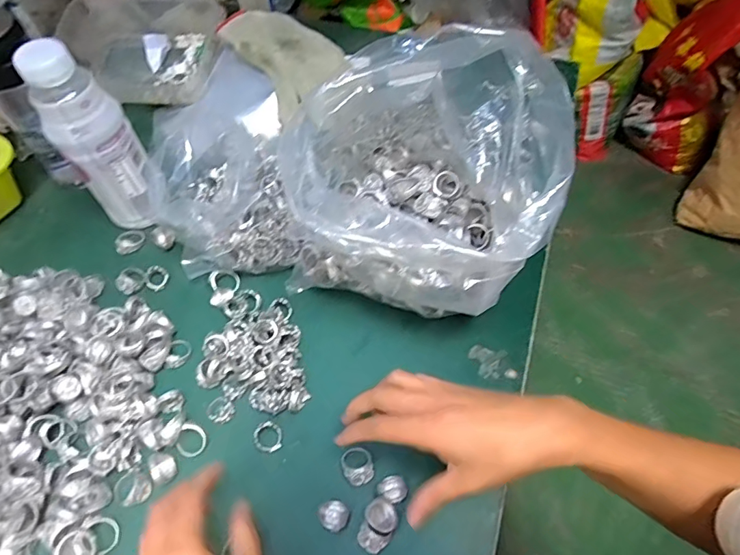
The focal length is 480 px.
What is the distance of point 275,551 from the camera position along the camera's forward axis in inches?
14.61

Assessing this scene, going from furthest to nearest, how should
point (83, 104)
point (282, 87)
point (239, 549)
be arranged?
point (282, 87)
point (83, 104)
point (239, 549)

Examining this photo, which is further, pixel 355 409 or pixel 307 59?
pixel 307 59

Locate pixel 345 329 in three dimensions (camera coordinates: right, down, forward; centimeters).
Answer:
(-2.3, 5.0, 46.3)

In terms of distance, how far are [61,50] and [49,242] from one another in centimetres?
21.8

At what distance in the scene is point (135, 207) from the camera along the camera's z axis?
50.2cm

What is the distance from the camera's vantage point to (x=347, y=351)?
17.82 inches

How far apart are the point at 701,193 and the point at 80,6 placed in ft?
5.14

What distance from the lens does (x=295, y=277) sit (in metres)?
0.48

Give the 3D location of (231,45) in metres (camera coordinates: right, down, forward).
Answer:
(-0.168, -0.282, 0.581)

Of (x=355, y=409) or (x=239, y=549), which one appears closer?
(x=239, y=549)

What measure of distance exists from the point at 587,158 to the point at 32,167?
5.166ft

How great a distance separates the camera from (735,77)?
1364 millimetres

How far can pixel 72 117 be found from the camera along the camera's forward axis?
40.8 cm

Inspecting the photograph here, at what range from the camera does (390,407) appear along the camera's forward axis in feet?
1.12

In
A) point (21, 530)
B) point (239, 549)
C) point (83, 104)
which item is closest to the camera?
point (239, 549)

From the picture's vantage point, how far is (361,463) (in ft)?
1.28

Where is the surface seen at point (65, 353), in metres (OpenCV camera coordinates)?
(-0.269, 0.067, 0.423)

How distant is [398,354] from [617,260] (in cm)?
109.2

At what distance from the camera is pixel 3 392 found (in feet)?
1.31

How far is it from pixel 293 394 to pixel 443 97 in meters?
0.28

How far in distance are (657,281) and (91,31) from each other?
4.530ft
